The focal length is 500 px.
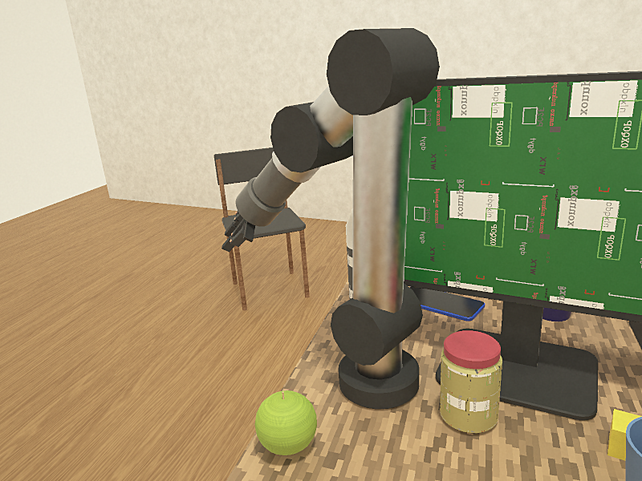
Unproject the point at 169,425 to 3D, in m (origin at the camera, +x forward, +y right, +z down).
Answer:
(2.008, -0.612, 0.749)

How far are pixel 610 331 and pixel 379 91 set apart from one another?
2.044ft

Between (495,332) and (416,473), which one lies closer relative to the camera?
(416,473)

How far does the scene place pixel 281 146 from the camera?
711mm

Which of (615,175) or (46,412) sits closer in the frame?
(615,175)

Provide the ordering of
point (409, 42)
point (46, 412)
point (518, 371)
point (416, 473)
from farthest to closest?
point (46, 412), point (518, 371), point (416, 473), point (409, 42)

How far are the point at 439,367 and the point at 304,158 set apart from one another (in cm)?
38.5

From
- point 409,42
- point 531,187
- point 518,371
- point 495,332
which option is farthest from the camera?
point 495,332

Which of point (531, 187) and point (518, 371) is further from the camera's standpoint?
point (518, 371)

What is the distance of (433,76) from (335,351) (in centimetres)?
47.9

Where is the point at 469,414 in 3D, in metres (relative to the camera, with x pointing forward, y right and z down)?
(0.636, 0.190, 0.224)

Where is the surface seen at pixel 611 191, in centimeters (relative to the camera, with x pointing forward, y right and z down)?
(62.0, 36.4, -6.1)

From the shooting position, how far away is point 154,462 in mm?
1823

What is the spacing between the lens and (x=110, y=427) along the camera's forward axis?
2018 millimetres

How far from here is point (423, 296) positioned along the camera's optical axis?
100.2cm

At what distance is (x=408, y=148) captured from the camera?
1.983ft

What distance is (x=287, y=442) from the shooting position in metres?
0.604

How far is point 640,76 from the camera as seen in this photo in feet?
1.860

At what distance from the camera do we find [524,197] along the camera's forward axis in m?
0.672

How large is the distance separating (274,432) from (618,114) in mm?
562

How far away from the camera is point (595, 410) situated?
664 millimetres

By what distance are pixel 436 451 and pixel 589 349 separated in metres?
0.356

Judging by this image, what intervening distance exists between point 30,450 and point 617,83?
2236 mm
